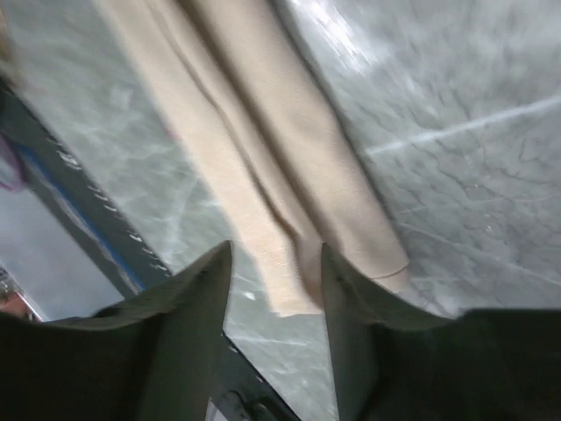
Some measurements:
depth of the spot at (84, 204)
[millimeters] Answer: 360 mm
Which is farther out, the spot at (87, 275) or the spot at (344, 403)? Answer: The spot at (87, 275)
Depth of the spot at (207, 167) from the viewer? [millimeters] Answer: 208 mm
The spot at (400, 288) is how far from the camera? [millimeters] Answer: 194 mm
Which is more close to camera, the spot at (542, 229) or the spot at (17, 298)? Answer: The spot at (542, 229)
